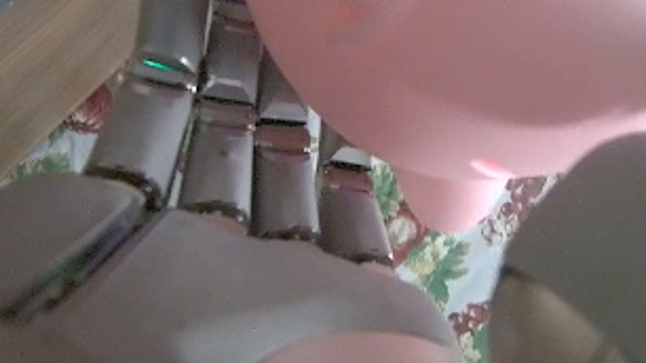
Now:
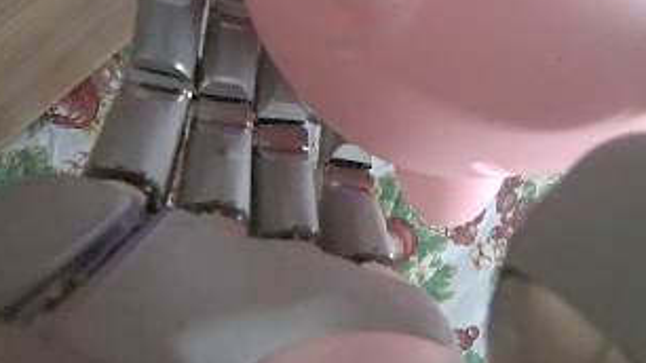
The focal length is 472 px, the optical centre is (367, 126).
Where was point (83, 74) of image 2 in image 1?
[98, 81]
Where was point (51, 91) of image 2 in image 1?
[69, 100]
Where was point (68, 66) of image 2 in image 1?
[84, 74]
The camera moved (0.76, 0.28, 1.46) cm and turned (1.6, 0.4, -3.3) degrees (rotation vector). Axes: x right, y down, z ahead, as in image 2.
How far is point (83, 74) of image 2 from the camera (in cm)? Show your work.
Same point in image 1: (98, 81)
Lens distortion: small
With the camera's turn undone = (98, 81) rotated by (-1.6, -0.4, 3.3) degrees = (97, 79)
Parallax in x = 97 − 83 = 14 px
Pixels from centre = 97 − 367 = -270 px
Depth = (focal length × move right − pixels from centre × move ahead) ÷ parallax = (472 × 0.76 − (-270) × 1.46) ÷ 14 = (358.72 − (-394.2)) ÷ 14 = 752.92 ÷ 14 = 53.8 cm
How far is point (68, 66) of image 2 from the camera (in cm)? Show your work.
Same point in image 1: (84, 74)
Lens distortion: small
With the camera's turn undone = (84, 74) rotated by (-1.6, -0.4, 3.3) degrees = (84, 71)
Parallax in x = 84 − 68 = 16 px
Pixels from centre = 84 − 367 = -283 px
Depth = (focal length × move right − pixels from centre × move ahead) ÷ parallax = (472 × 0.76 − (-283) × 1.46) ÷ 16 = (358.72 − (-413.18)) ÷ 16 = 771.9 ÷ 16 = 48.2 cm
